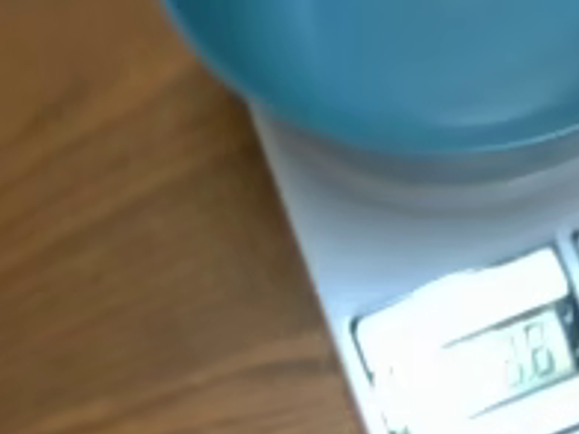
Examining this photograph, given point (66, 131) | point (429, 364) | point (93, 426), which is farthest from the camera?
point (66, 131)

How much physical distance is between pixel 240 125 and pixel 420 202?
0.269ft

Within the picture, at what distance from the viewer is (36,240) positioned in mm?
348

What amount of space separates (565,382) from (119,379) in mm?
145

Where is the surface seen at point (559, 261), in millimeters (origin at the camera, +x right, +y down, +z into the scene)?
(83, 13, 285)

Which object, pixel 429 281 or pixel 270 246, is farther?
pixel 270 246

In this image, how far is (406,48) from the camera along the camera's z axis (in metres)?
0.300

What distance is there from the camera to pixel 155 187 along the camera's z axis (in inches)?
13.62

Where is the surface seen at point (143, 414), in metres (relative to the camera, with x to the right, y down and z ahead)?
(-0.046, 0.064, 0.318)

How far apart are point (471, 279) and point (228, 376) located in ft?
0.282

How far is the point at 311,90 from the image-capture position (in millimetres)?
299

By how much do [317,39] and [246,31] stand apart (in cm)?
2.6

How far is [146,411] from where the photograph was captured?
318 mm

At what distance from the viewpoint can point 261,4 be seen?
0.300m

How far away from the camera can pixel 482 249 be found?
28.9 centimetres

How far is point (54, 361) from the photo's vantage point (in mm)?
331

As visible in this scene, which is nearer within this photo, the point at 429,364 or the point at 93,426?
the point at 429,364

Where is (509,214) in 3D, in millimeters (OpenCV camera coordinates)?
(68, -1, 291)

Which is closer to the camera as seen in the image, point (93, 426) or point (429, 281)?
point (429, 281)

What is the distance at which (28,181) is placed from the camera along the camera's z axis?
0.357 m

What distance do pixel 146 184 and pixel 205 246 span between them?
3.3cm

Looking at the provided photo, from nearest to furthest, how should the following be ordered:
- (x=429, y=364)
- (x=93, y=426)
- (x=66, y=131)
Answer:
1. (x=429, y=364)
2. (x=93, y=426)
3. (x=66, y=131)
